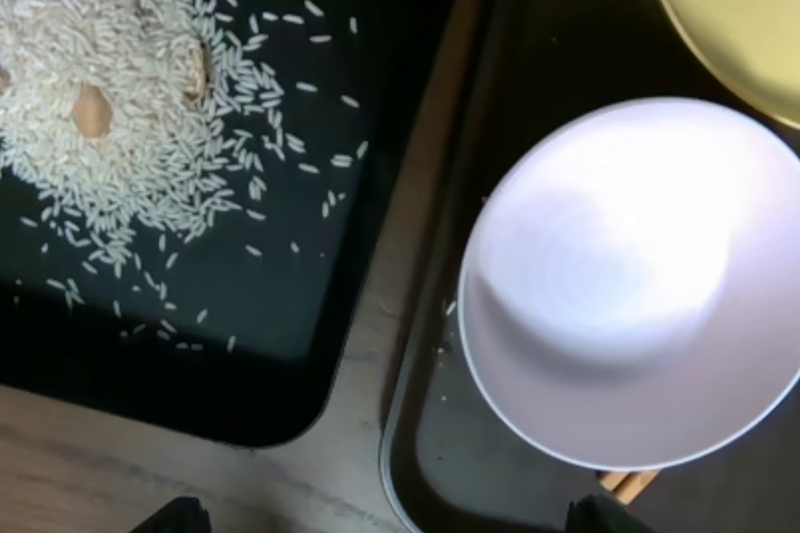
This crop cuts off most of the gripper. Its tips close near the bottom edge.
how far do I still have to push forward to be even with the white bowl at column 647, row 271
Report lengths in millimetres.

Approximately 153 mm.

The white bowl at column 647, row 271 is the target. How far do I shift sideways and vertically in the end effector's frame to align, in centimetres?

You'd move 9.9 cm right and 2.5 cm down.

